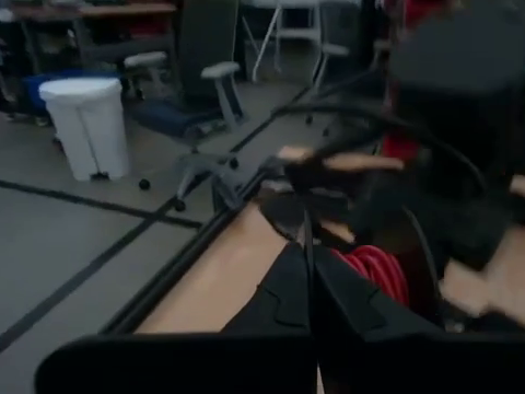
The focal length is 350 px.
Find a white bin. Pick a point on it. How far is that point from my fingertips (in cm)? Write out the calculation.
Where the fingertips would meet: at (312, 261), depth ≈ 11.0 cm
White bin: at (82, 99), depth ≈ 204.8 cm
Forward = object depth − fingertip depth = 204.8 − 11.0 = 193.8 cm
Right of the fingertips ≈ -116.2 cm
Down from the fingertips ≈ -60.9 cm
Total distance = √(forward² + right² + down²) = √(193.8² + (-116.2)² + (-60.9)²) = 234.0 cm
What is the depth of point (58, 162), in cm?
259.4
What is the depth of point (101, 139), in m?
2.225
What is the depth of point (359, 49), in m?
3.028
